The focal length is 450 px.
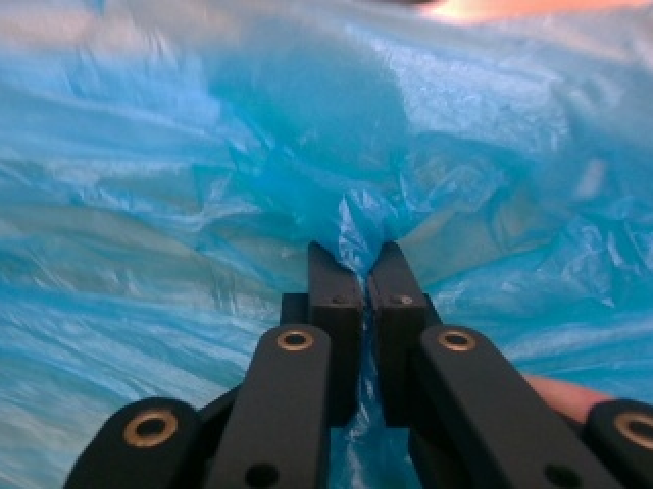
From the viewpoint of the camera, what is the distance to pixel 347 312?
0.275 ft

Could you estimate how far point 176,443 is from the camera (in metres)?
0.054

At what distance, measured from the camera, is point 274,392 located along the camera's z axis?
6.1 cm

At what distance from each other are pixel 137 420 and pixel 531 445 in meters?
0.049

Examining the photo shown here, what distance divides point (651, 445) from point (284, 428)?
0.146 ft

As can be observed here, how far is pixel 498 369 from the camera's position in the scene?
0.066 meters

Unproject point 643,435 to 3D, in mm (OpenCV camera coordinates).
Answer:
(40, 24, 56)

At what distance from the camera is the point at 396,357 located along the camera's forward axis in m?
0.083

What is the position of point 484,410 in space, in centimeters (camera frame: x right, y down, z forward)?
(2.0, 2.1, 5.7)

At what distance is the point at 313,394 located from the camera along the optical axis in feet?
0.199

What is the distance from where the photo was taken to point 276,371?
6.6 centimetres

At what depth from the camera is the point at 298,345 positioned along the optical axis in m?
0.073

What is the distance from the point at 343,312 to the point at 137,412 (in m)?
0.039
